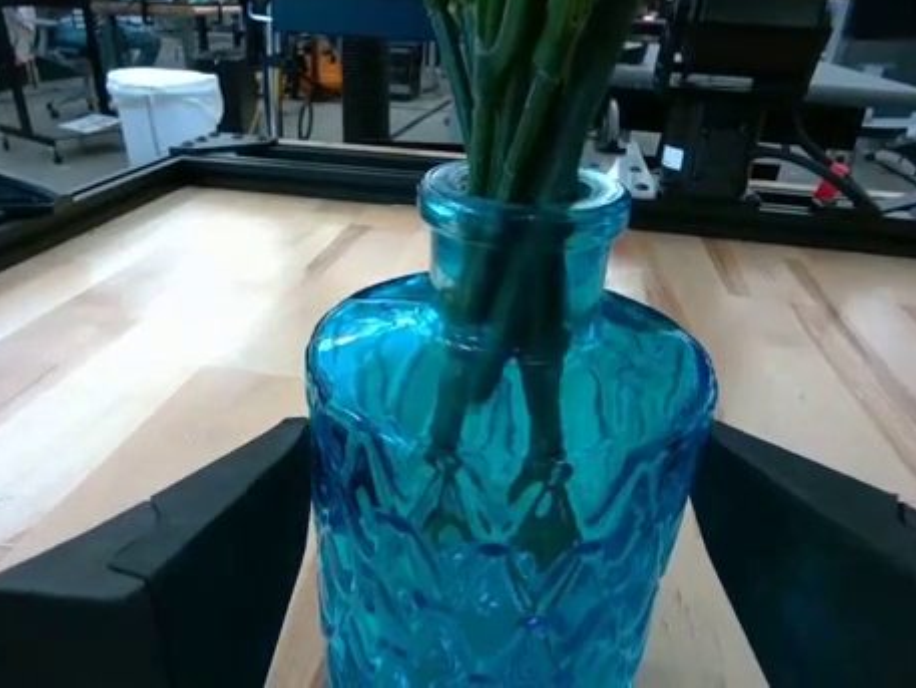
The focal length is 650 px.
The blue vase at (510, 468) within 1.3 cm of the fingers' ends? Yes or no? no
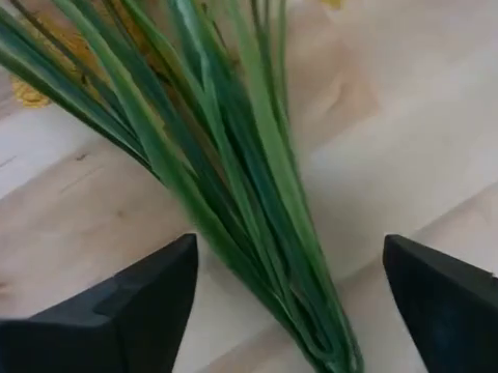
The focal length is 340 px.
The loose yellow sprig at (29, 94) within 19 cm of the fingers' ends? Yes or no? yes
